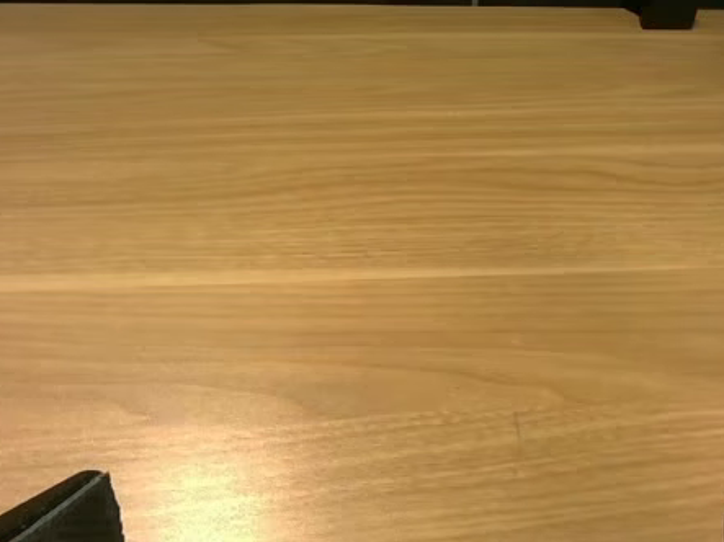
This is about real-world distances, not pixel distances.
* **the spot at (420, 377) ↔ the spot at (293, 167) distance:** 0.17 metres
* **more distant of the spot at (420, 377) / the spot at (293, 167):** the spot at (293, 167)
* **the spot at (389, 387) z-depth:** 0.26 metres
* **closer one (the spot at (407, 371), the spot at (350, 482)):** the spot at (350, 482)
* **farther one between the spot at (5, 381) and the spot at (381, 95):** the spot at (381, 95)
